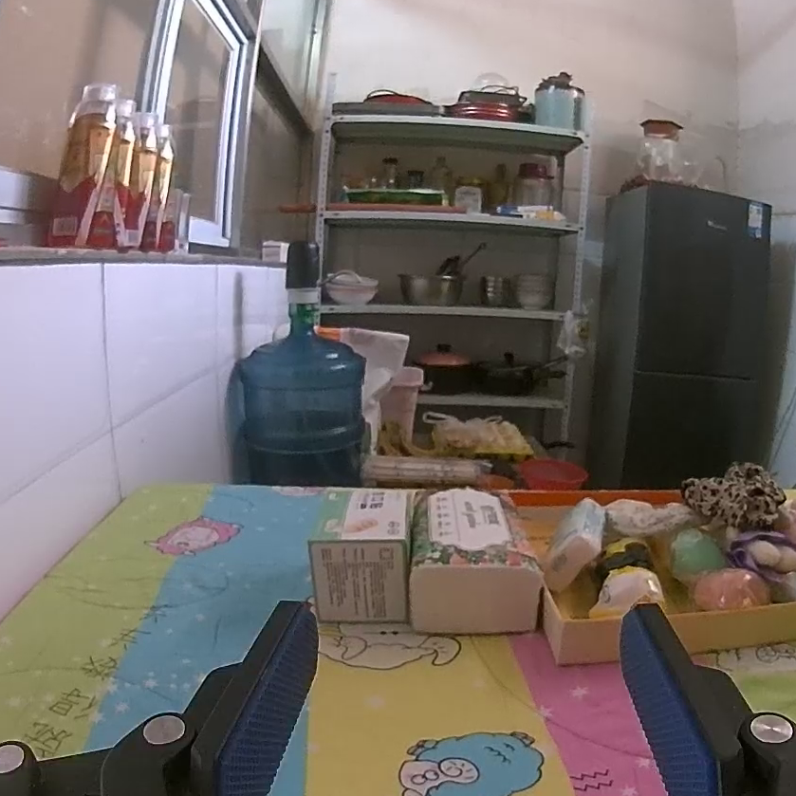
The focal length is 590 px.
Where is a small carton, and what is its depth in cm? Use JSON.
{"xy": [360, 564], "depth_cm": 37.9}
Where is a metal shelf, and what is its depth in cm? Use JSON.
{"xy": [457, 283], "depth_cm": 227.7}
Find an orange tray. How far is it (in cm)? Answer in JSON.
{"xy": [712, 637], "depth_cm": 36.5}
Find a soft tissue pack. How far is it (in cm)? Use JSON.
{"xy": [471, 570], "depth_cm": 37.2}
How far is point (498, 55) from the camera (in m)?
2.175
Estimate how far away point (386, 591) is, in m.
0.387
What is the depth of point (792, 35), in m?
1.819
